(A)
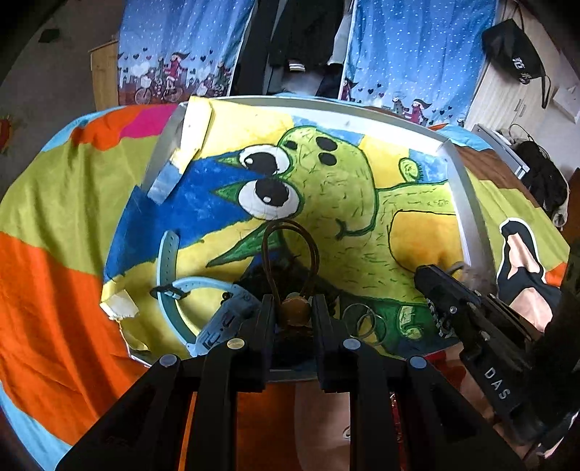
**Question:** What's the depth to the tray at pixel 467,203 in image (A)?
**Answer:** 21.2 centimetres.

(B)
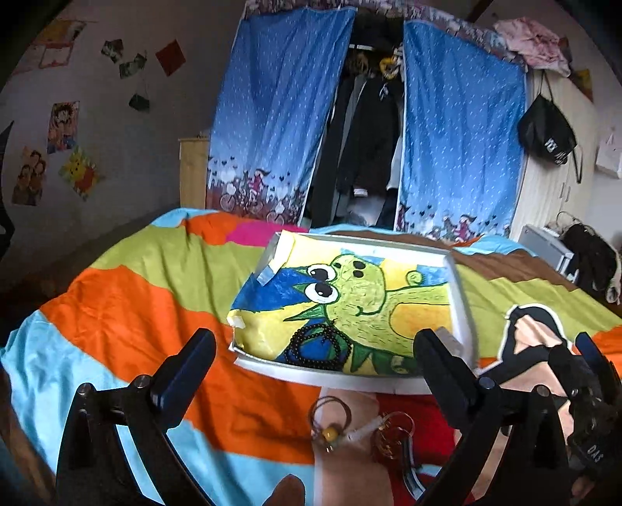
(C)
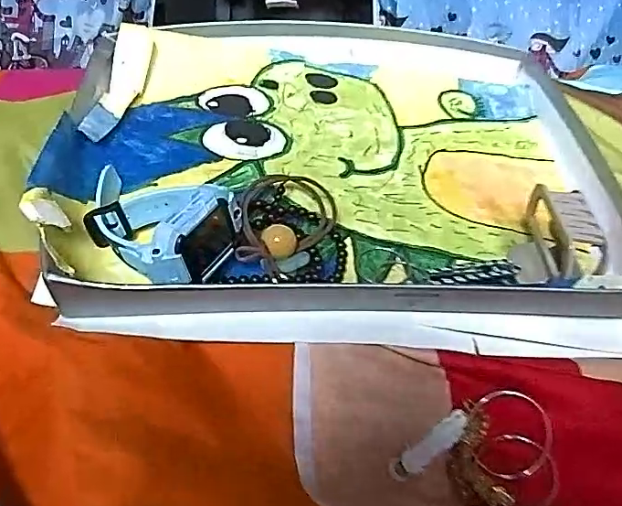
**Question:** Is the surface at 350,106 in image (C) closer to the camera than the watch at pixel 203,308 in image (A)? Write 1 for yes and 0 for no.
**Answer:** 0

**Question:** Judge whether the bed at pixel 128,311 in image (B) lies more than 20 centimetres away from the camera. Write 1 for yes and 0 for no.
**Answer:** 1

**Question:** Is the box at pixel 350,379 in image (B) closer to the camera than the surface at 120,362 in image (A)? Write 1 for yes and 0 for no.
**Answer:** 0

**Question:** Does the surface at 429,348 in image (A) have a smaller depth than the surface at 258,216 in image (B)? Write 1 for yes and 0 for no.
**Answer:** 1

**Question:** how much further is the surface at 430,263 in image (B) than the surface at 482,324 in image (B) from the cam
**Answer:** 8.3 centimetres.

